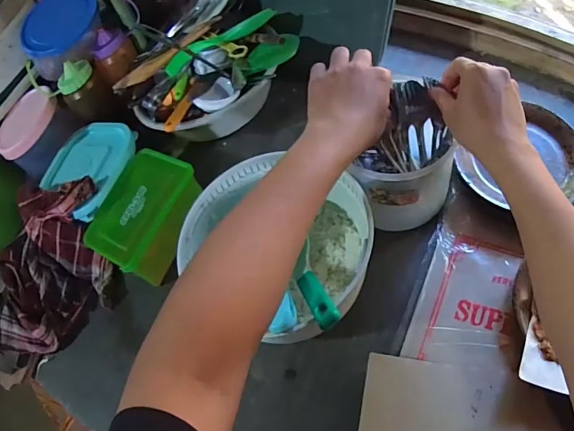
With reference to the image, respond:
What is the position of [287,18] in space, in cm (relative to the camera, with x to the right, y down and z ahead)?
(-1.9, -31.5, 65.9)

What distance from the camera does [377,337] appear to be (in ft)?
1.579

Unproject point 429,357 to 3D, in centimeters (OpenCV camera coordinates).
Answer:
(15.5, 15.8, 44.8)

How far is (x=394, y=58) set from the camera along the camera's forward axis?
693mm

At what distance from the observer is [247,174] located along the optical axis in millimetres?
513

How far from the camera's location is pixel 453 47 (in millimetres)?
701

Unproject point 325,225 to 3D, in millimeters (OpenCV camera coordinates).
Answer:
(47, 12, 533)

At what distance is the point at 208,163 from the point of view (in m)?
0.681

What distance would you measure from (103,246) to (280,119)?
0.322 meters

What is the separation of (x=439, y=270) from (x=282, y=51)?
39.2 cm

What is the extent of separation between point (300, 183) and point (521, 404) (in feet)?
1.091

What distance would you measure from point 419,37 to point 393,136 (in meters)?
0.344

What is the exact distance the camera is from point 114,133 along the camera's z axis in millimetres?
636

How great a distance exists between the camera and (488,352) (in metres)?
0.433

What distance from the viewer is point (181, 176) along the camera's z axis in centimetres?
57.3

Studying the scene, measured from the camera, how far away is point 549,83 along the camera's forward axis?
0.596 m
